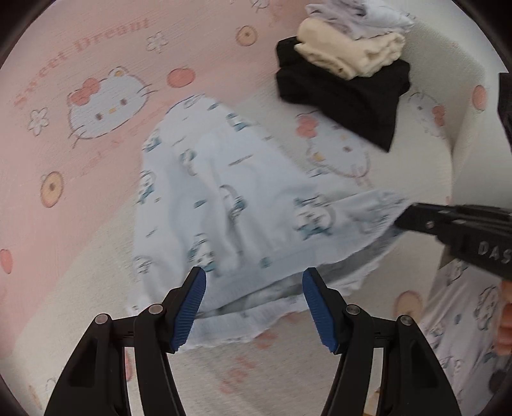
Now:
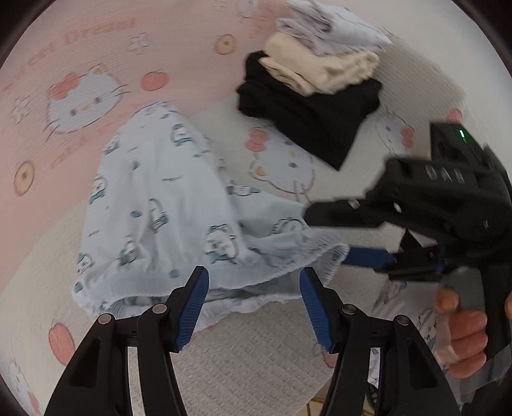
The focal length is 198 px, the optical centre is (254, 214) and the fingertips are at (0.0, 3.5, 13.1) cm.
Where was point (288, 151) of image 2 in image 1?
[339, 135]
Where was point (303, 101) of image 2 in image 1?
[346, 85]
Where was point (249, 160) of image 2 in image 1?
[304, 147]
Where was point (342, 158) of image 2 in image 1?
[390, 139]
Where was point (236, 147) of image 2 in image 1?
[287, 134]
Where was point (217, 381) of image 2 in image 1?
[299, 378]
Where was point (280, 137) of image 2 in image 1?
[328, 122]
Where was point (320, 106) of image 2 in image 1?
[363, 89]
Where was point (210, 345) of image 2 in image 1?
[292, 341]
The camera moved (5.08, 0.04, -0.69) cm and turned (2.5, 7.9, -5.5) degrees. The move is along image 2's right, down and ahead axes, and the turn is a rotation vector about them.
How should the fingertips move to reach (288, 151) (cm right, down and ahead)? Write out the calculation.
In image 1: (339, 135)
Lens distortion: too large to triangulate
Depth by eye ≈ 30.2 cm
Right of the camera ≈ 5.5 cm
Down from the camera ≈ -10.1 cm
From the fingertips = (right, down, depth) − fingertips = (5.5, -10.1, 30.2) − (0.0, 3.5, 13.1) = (5.5, -13.6, 17.1) cm
Would closing now pinch that exact spot? no
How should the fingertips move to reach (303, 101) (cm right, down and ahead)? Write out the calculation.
In image 1: (346, 85)
Lens distortion: too large to triangulate
Depth by eye ≈ 26.6 cm
Right of the camera ≈ 7.6 cm
Down from the camera ≈ -17.5 cm
From the fingertips = (right, down, depth) − fingertips = (7.6, -17.5, 26.6) − (0.0, 3.5, 13.1) = (7.6, -21.0, 13.5) cm
Would closing now pinch that exact spot? no
